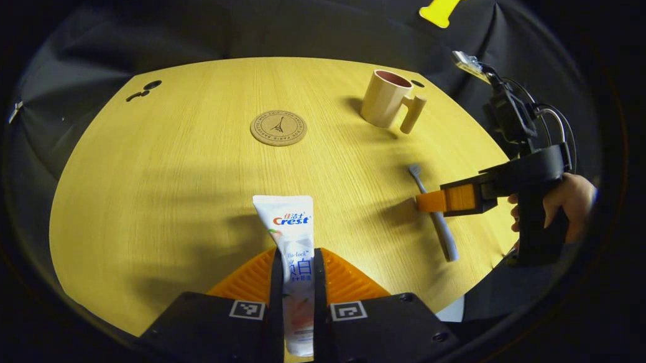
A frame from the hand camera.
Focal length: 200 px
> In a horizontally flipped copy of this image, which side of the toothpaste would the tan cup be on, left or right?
left
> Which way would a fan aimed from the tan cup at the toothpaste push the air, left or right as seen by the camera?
left
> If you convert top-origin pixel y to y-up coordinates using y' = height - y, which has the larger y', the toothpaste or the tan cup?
the tan cup
